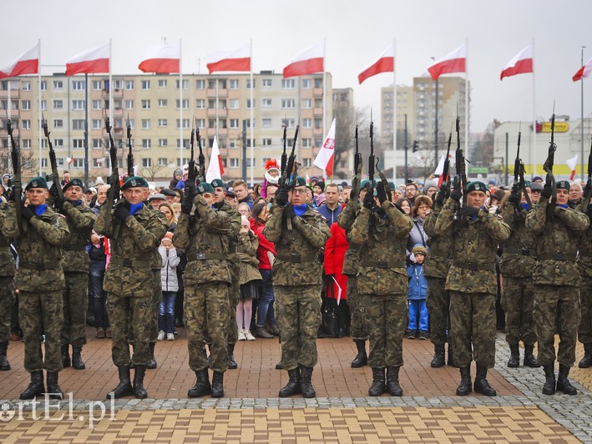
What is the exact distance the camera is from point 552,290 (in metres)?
9.20

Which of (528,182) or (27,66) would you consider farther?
(27,66)

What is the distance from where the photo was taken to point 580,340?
1064cm

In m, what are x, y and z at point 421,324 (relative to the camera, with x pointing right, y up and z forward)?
(1.97, -1.61, 12.88)

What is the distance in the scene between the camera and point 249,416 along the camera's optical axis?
808cm

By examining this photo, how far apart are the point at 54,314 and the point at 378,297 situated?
3572mm

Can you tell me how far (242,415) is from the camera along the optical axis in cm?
814

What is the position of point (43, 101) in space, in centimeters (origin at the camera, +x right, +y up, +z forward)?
(-2252, 1077, 7257)

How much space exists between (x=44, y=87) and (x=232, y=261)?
68002mm

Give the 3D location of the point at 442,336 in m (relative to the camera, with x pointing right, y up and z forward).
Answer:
(1.92, -1.50, 10.69)

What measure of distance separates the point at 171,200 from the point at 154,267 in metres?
5.10

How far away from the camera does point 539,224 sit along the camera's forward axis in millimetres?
9194

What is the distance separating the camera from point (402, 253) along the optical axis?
9.29 meters

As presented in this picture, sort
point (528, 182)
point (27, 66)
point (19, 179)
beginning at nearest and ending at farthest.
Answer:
point (19, 179), point (528, 182), point (27, 66)

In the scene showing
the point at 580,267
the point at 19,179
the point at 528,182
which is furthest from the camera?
the point at 528,182

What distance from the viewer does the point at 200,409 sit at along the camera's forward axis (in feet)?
27.4

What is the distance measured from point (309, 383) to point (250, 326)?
4218 mm

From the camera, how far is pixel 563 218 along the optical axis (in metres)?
9.24

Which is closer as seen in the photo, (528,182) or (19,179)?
(19,179)

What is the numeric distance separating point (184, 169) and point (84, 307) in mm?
8341

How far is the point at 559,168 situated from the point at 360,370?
212ft

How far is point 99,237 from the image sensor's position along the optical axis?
12453 millimetres
